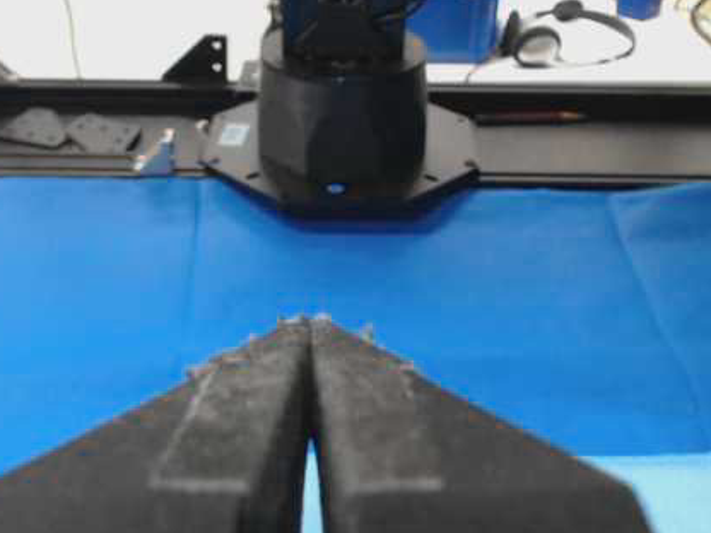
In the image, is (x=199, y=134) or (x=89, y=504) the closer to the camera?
(x=89, y=504)

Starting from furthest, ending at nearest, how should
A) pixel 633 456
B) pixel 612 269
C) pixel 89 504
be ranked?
pixel 612 269 → pixel 633 456 → pixel 89 504

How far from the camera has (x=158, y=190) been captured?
0.81 metres

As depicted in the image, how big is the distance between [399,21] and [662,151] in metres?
0.29

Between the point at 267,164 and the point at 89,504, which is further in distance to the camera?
the point at 267,164

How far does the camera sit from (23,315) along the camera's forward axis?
661 mm

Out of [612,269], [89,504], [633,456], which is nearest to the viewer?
[89,504]

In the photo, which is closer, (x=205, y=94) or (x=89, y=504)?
(x=89, y=504)

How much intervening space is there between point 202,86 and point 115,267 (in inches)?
10.01

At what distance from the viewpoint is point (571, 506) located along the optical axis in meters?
0.08

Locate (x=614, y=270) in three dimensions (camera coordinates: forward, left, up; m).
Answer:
(0.722, -0.167, -0.003)

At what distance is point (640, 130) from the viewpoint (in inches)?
35.95

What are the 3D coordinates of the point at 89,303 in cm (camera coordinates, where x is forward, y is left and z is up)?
(67.4, 16.2, -2.2)

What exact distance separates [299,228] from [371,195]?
5.4 centimetres

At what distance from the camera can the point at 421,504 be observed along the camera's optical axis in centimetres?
8.1

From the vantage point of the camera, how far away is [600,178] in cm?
83.2

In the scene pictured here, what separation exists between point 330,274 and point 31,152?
0.29 m

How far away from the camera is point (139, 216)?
0.77m

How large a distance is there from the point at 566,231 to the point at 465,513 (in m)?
0.70

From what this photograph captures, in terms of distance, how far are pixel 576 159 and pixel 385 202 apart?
0.624ft

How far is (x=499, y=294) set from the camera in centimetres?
69.3

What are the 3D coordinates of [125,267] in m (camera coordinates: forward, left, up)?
(0.712, 0.148, -0.001)

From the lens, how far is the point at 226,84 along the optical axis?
3.031 feet
